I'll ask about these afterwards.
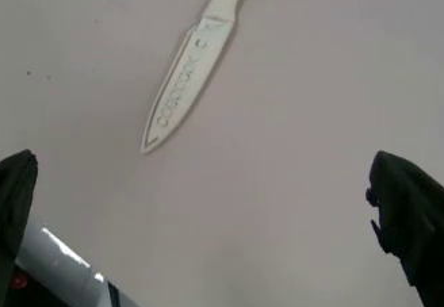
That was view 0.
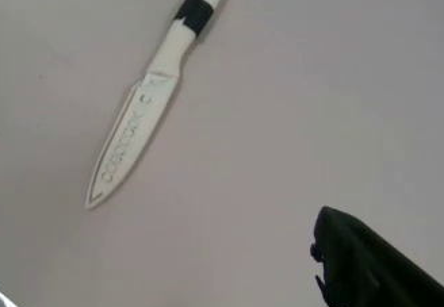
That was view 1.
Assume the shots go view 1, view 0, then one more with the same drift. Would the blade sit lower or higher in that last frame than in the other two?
higher
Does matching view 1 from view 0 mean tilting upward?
yes
